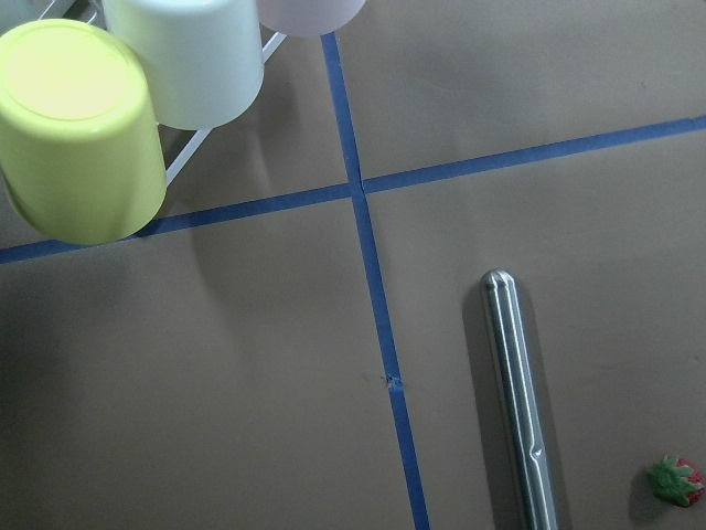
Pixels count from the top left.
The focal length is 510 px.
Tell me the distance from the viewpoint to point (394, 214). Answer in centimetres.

~34.6 centimetres

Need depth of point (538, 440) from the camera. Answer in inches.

~13.0 inches

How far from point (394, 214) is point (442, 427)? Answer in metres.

~0.147 metres

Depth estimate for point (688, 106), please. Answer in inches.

~13.7 inches

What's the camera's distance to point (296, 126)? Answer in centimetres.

~34.5 centimetres

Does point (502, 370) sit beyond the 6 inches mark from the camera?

Yes

